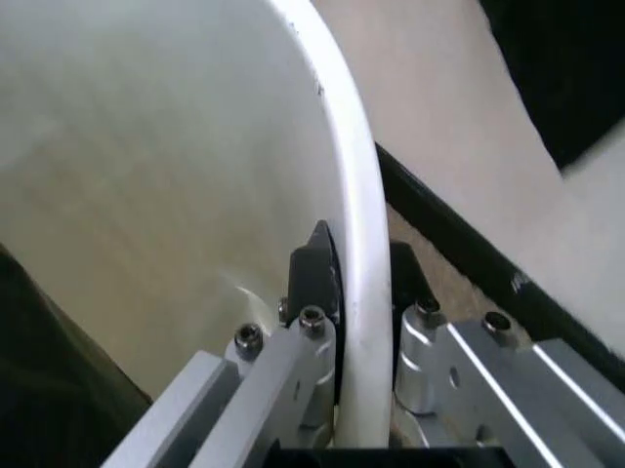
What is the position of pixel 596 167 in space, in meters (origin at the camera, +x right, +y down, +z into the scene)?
(0.188, -0.034, 0.205)

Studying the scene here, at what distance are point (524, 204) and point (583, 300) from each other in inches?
3.20

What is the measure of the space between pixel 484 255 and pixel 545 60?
0.206 m

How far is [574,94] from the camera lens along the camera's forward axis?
12.9cm

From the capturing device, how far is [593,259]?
0.236 m

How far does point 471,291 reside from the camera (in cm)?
34.1

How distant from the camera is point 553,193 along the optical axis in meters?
0.234

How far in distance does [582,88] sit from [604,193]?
120 mm

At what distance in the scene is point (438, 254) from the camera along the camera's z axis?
358 millimetres

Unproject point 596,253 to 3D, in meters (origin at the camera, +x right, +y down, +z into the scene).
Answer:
(0.212, 0.009, 0.232)

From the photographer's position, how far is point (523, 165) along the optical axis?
0.239 meters

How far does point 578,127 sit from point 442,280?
231 mm

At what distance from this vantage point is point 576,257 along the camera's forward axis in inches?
9.67

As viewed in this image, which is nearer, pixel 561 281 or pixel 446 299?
pixel 561 281

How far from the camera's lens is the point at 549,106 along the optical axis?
14.0 cm

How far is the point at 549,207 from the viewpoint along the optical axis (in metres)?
0.241

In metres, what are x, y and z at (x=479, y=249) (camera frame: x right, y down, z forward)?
(0.170, 0.010, 0.315)

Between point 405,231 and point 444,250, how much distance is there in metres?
0.046

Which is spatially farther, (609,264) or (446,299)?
(446,299)

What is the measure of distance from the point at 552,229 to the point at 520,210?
0.081ft
